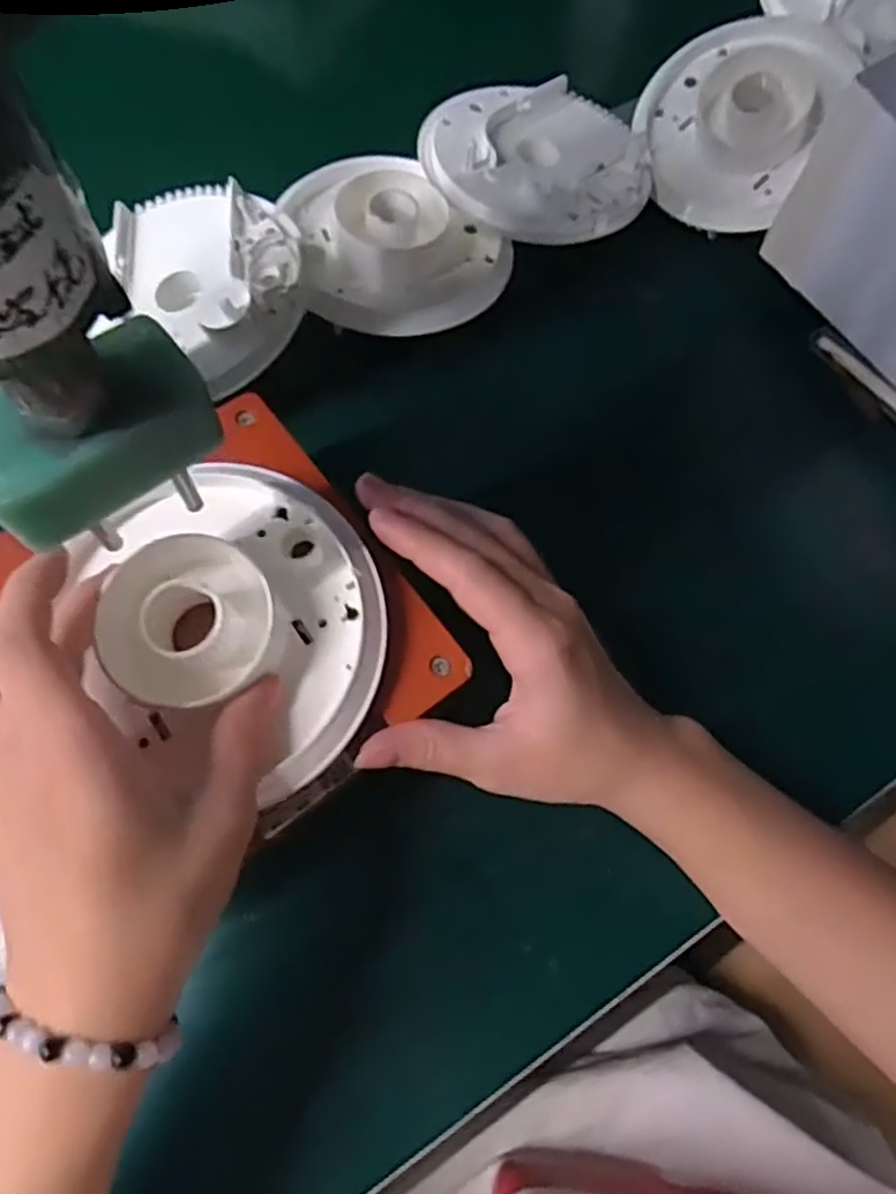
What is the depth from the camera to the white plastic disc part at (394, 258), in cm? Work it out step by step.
Edges: (301, 245), (513, 245)
Real size parallel to the image plane ≈ 10.8 cm
Size in the image = 513 − 301 = 212 px
Focal length ≈ 750 px
Depth = focal length × real size ÷ size in the image = 750 × 10.8 ÷ 212 = 38.2 cm
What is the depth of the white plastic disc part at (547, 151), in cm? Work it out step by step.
Edges: (419, 160), (648, 160)
Real size parallel to the image plane ≈ 12.3 cm
Size in the image = 648 − 419 = 229 px
Depth = focal length × real size ÷ size in the image = 750 × 12.3 ÷ 229 = 40.3 cm
